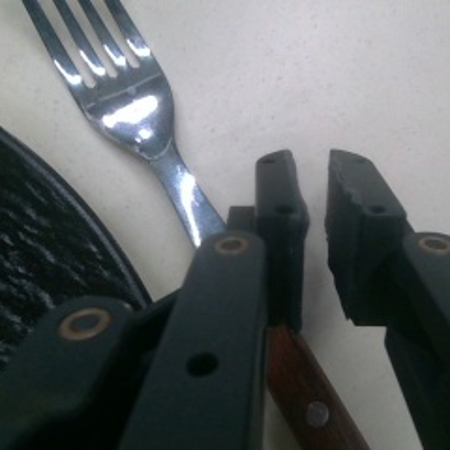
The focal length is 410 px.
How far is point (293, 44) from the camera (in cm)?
12.4
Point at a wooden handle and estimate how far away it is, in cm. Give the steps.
Location: (314, 411)
Endpoints: (282, 411), (328, 383)
Apparent size = √((328 - 282)² + (411 - 383)²) = 54 px
Real size ≈ 1.3 cm
Distance = focal length · real size / apparent size = 410 · 1.3 / 54 = 9.9 cm
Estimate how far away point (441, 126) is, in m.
0.131
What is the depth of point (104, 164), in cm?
10.9
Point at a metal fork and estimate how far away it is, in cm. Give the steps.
Location: (126, 100)
Endpoints: (100, 128), (170, 88)
Apparent size = √((170 - 100)² + (128 - 88)²) = 81 px
Real size ≈ 2.2 cm
Distance = focal length · real size / apparent size = 410 · 2.2 / 81 = 11.1 cm
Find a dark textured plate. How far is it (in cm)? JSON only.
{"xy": [2, 248], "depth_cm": 8.9}
